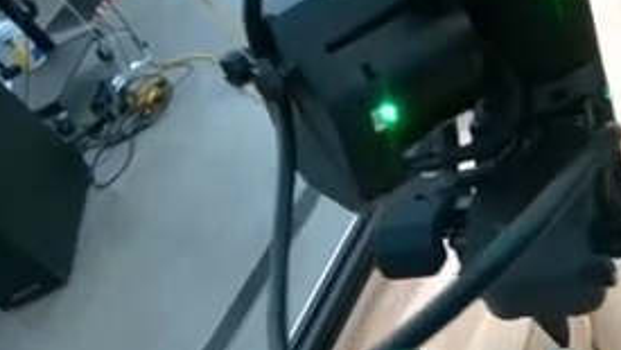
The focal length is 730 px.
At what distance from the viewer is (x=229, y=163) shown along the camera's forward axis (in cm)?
241.9

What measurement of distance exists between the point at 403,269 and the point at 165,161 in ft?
7.736

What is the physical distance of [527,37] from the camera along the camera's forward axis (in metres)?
0.257

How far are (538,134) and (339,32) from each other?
9.0 centimetres

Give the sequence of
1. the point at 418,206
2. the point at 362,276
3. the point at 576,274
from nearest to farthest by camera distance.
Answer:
the point at 576,274
the point at 418,206
the point at 362,276

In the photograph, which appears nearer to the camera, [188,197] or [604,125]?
[604,125]

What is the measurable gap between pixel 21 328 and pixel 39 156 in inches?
23.51

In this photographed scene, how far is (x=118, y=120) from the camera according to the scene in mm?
3047

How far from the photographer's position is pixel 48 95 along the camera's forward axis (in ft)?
11.125

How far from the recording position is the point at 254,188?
2.256 meters

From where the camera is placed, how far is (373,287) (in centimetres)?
49.0

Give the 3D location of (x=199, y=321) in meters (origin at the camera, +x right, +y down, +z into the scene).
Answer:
(-0.285, 0.387, 1.947)

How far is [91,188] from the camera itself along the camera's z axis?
9.153 feet

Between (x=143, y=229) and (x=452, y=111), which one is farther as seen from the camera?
(x=143, y=229)

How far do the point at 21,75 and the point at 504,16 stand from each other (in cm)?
368.1

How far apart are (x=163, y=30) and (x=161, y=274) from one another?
157.2 centimetres

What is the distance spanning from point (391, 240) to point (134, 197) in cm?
232.4

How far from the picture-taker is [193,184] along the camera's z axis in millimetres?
2455

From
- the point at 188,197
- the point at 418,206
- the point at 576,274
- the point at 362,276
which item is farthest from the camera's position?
the point at 188,197

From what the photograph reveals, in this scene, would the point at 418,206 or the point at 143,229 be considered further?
the point at 143,229

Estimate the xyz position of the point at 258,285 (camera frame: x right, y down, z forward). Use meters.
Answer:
(-0.131, 0.291, 1.927)

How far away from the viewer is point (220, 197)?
2313 mm

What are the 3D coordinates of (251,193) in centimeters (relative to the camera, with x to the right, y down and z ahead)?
(-16.7, 5.9, 223.8)
